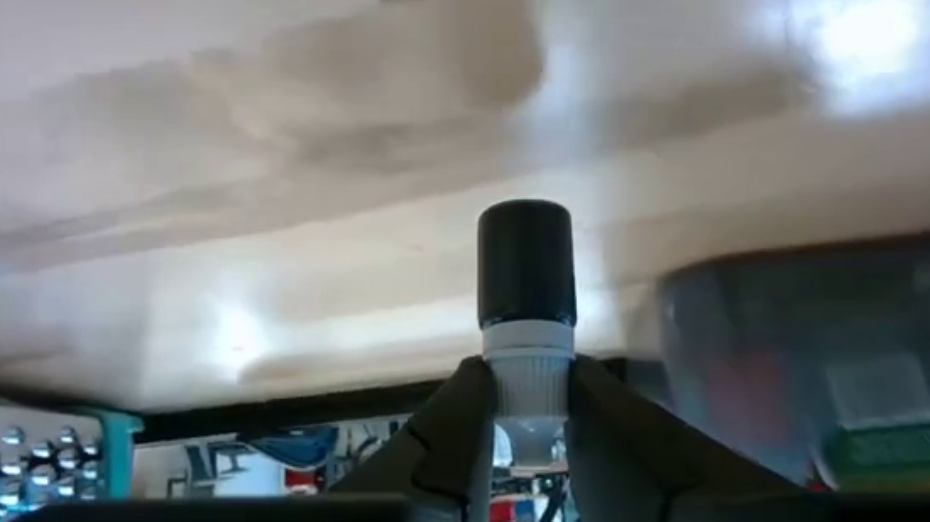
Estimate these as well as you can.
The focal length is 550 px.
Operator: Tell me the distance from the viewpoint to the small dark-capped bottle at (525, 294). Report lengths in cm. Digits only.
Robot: 9.7
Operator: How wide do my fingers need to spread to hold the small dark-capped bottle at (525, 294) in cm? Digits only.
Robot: 1.6
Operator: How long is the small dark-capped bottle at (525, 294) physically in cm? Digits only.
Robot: 4.9
